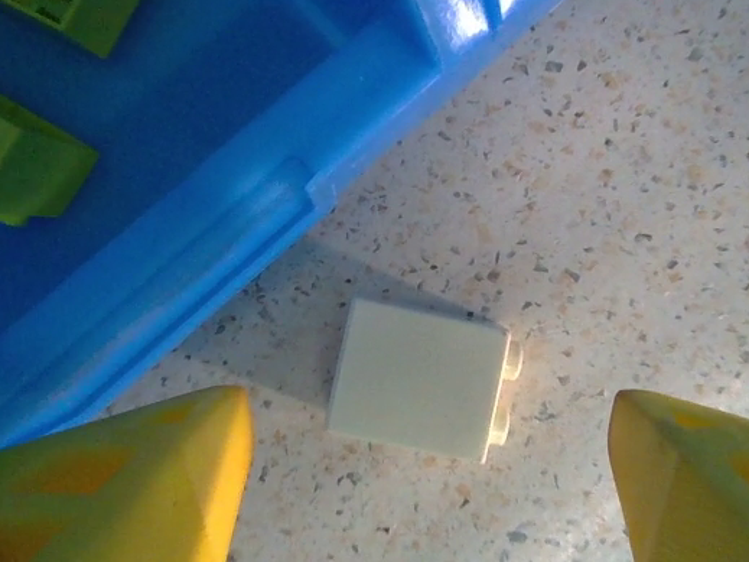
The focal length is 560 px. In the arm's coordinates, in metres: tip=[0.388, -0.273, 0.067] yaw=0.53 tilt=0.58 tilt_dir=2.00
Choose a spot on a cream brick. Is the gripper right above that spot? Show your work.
Cream brick: pixel (419, 379)
Going straight down, the gripper lands at: (418, 379)
Error right in the image ≈ 0.000 m
Error up in the image ≈ 0.000 m
Image right, in the arm's axes = (cos(yaw), sin(yaw)) = (cos(0.53), sin(0.53)) = (0.863, 0.506)
Image up, in the arm's axes = (-sin(yaw), cos(yaw)) = (-0.506, 0.863)
Move = error right × image right + error up × image up = 0.000 × (0.863, 0.506) + 0.000 × (-0.506, 0.863) = (0.000, 0.000) m
Goal = tip + move = (0.388, -0.273) + (0.000, 0.000) = (0.388, -0.273) m
Length of the move = √(0.000² + 0.000²) = 0.000 m
Lined up (within 0.02 m)? 0.000 < 0.02, so yes
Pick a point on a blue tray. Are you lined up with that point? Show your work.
Blue tray: pixel (393, 42)
Going straight down, the gripper lands at: (418, 379)
Error right in the image ≈ -0.007 m
Error up in the image ≈ 0.062 m
Image right, in the arm's axes = (cos(yaw), sin(yaw)) = (cos(0.53), sin(0.53)) = (0.863, 0.506)
Image up, in the arm's axes = (-sin(yaw), cos(yaw)) = (-0.506, 0.863)
Move = error right × image right + error up × image up = -0.007 × (0.863, 0.506) + 0.062 × (-0.506, 0.863) = (-0.037, 0.050) m
Goal = tip + move = (0.388, -0.273) + (-0.037, 0.050) = (0.351, -0.223) m
Length of the move = √((-0.037)² + 0.050²) = 0.062 m
Lined up (within 0.02 m)? 0.062 ≥ 0.02, so no
